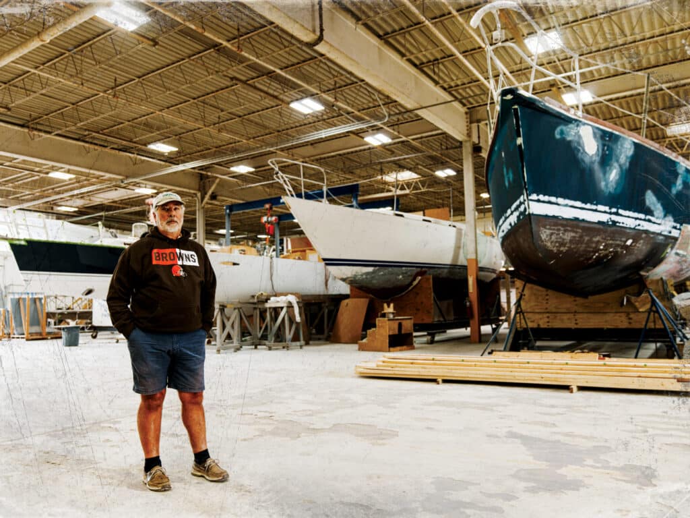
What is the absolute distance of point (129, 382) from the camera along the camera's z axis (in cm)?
512

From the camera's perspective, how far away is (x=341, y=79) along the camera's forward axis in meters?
9.91

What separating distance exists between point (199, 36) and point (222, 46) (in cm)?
44

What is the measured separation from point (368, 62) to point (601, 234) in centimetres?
467

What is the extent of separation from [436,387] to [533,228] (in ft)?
6.35

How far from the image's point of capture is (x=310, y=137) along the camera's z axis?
11492mm

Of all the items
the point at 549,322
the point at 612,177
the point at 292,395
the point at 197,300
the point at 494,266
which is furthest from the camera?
the point at 494,266

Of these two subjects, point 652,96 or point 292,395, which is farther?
point 652,96

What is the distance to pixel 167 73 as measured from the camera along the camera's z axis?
9656mm

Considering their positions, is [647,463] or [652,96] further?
[652,96]

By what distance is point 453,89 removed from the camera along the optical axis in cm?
1012

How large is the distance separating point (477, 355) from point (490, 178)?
2604mm

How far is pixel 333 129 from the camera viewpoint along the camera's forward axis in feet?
36.1

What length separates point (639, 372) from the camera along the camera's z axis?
4012mm

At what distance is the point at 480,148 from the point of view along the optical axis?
1136 centimetres

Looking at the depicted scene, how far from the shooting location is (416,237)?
9570 millimetres

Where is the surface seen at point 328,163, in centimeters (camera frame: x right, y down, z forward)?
(-53, -304, 1549)

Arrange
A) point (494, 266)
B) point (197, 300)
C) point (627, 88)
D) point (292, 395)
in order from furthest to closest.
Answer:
point (494, 266) → point (627, 88) → point (292, 395) → point (197, 300)

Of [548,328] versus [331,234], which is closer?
[548,328]

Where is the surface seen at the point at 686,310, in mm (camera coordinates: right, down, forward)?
(4019, 607, 5730)

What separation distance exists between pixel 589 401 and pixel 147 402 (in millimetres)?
3141

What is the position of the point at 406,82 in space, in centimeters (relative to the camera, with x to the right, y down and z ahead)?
(113, -324, 895)

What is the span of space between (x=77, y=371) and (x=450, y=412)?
4.85 meters
